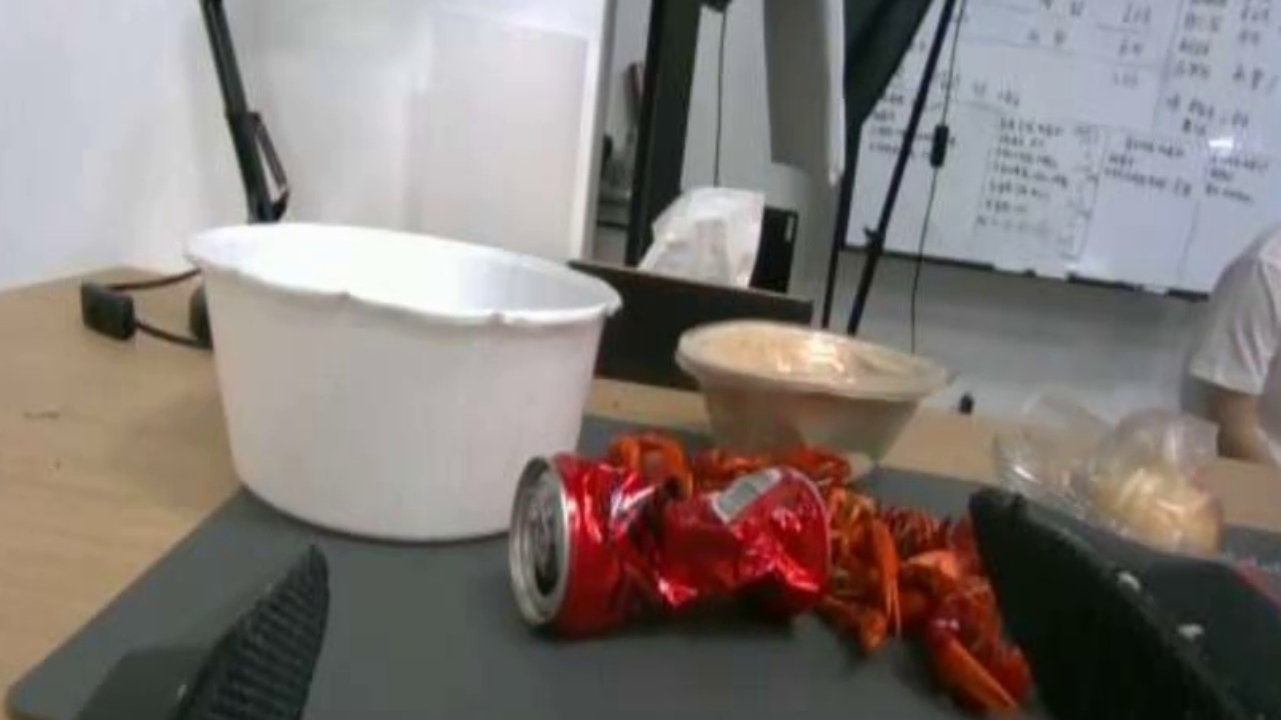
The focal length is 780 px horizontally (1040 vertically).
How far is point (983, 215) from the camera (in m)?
2.45
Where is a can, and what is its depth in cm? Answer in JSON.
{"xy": [669, 540], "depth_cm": 31.4}
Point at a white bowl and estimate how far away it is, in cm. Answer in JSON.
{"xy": [397, 375], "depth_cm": 32.8}
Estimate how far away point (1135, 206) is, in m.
2.42
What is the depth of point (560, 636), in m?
0.31
